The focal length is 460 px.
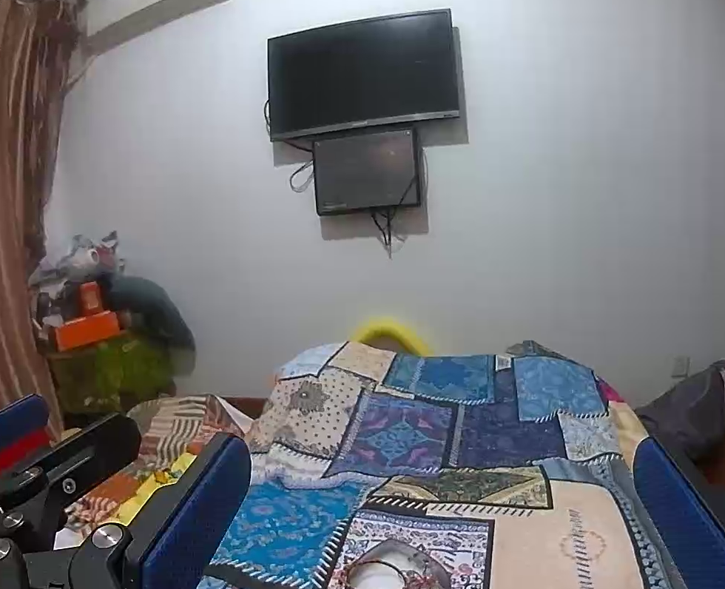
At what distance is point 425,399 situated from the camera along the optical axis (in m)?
0.967

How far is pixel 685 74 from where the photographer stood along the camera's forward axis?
1.318m

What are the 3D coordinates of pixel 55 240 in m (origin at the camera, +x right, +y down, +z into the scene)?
(-1.700, -0.301, 2.077)

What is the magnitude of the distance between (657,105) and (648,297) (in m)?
0.770

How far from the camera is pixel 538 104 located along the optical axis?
59.08 inches

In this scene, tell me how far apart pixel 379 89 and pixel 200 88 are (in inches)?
33.25

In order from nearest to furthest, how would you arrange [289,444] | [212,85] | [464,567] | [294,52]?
1. [464,567]
2. [289,444]
3. [294,52]
4. [212,85]

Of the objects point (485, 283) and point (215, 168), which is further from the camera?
point (215, 168)

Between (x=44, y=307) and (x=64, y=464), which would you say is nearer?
(x=64, y=464)

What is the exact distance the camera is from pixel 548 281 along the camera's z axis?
1618 millimetres

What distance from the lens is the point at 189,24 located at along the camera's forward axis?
1766mm

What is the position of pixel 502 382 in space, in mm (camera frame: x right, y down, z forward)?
(310, 196, 973)

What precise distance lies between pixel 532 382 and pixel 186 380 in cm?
169.5

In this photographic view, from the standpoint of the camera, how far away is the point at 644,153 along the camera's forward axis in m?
1.433

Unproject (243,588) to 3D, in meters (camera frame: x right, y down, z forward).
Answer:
(-0.140, 0.305, 0.401)

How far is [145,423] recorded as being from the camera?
4.251 ft

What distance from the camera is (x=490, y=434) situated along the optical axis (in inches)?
32.42

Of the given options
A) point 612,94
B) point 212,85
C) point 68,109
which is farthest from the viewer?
point 68,109

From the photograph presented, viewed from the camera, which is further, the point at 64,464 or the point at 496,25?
the point at 496,25

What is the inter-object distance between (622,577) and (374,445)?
1.730ft

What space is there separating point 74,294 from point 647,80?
7.933 ft

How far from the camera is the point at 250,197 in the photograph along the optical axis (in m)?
1.835

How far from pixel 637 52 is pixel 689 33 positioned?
287 mm
